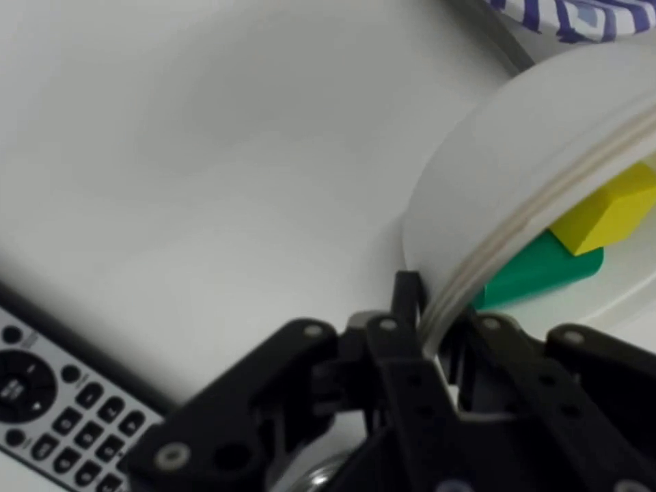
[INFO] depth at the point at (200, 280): 21.1 centimetres
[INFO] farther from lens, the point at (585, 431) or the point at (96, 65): The point at (96, 65)
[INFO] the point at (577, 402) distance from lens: 9.3 centimetres
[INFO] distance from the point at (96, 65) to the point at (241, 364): 13.9 centimetres
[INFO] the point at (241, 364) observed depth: 11.0 centimetres
